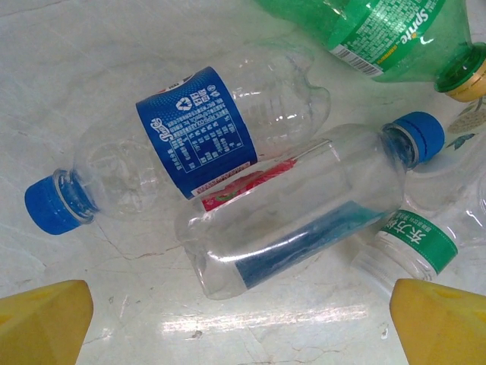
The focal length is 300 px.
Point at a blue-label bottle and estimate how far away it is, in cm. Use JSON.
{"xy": [194, 133], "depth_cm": 13.2}
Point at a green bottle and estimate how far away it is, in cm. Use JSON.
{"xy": [380, 30], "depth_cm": 15.2}
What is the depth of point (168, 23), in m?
0.184
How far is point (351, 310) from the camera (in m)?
0.212
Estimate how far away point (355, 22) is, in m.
0.152
